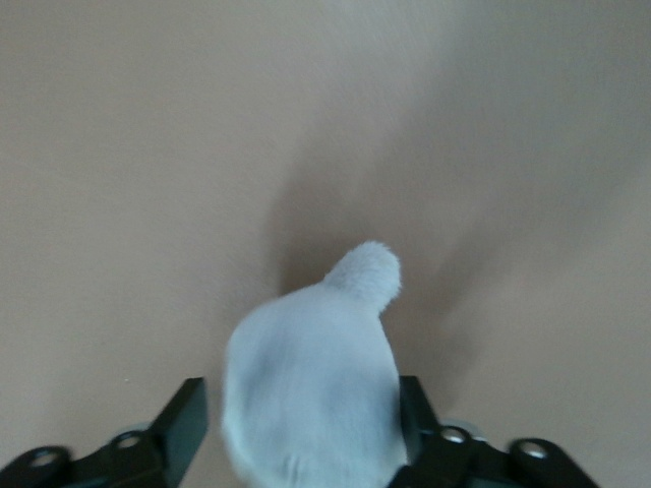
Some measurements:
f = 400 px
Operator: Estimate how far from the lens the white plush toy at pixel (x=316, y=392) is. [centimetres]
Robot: approx. 13.7 centimetres
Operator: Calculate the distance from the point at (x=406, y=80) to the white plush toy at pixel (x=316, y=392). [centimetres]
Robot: approx. 13.7 centimetres
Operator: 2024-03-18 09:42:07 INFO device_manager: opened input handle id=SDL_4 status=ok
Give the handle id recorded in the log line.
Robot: SDL_4
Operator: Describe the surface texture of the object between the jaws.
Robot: Soft, short and fuzzy
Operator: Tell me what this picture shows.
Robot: A fuzzy white plush object sits between two black gripper jaws, casting a soft shadow on a plain beige surface.
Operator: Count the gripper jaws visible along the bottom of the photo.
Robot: There are two gripper jaws.
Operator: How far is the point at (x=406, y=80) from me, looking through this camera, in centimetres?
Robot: approx. 17.6 centimetres
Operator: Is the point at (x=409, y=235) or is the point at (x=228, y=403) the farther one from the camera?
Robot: the point at (x=409, y=235)
